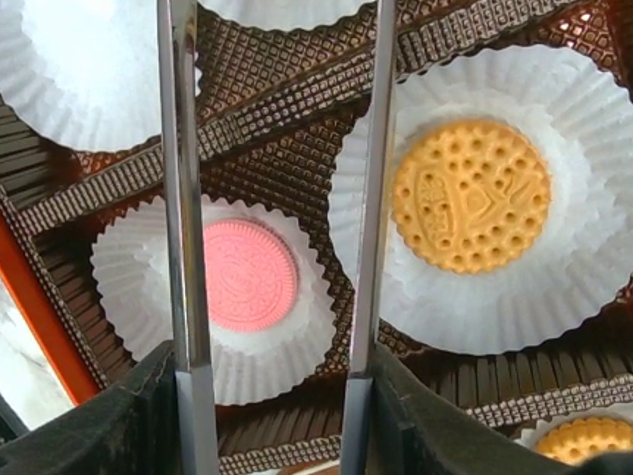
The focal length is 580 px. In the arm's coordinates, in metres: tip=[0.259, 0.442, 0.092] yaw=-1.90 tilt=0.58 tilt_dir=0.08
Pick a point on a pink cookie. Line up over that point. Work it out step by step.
Pink cookie: at (250, 265)
Where the gripper would land: (323, 286)
Gap right in the picture: about -0.029 m
Gap up in the picture: about 0.003 m
Picture right, in the arm's axes = (cos(yaw), sin(yaw)) = (cos(-1.90), sin(-1.90)) = (-0.323, -0.946)
Picture up, in the arm's axes = (-sin(yaw), cos(yaw)) = (0.946, -0.323)
Move = gap right * picture right + gap up * picture up = -0.029 * (-0.323, -0.946) + 0.003 * (0.946, -0.323) = (0.012, 0.026) m
New position = tip + move = (0.259, 0.442) + (0.012, 0.026) = (0.271, 0.468) m
Distance to move = sqrt(0.012^2 + 0.026^2) = 0.029 m
Lined up before moving (within 0.02 m)? 0.029 >= 0.02, so no
